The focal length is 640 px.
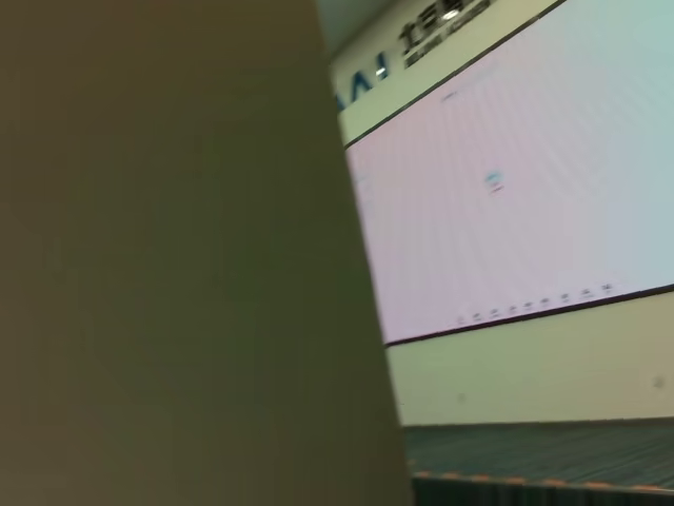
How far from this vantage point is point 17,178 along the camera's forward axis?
414 millimetres

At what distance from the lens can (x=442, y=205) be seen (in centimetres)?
655.6

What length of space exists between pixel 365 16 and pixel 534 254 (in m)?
4.04

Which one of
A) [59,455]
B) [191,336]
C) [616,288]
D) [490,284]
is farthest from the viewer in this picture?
[490,284]

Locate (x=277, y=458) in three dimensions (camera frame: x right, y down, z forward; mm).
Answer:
(-52, 160, 503)

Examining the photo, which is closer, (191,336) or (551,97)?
(191,336)

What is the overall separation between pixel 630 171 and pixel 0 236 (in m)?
5.27

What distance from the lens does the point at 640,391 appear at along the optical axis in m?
4.83

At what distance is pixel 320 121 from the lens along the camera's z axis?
24.21 inches

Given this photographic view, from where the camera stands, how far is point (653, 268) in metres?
4.82

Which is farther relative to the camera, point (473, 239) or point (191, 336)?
point (473, 239)

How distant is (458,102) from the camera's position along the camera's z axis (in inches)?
257.74

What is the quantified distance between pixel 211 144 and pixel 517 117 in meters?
5.78

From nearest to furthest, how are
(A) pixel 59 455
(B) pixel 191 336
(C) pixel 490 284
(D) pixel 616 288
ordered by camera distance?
(A) pixel 59 455 < (B) pixel 191 336 < (D) pixel 616 288 < (C) pixel 490 284

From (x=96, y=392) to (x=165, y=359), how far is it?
0.174ft

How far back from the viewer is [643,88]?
196.34 inches

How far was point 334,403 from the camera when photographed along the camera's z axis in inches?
21.77

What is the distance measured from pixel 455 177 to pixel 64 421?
6253 mm

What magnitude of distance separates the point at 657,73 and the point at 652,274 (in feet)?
5.04

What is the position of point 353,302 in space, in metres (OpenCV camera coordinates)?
(0.009, 0.044, 0.592)

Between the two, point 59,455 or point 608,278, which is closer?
point 59,455

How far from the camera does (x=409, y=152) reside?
23.091ft

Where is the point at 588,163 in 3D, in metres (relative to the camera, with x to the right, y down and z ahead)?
(2.021, -0.749, 5.321)
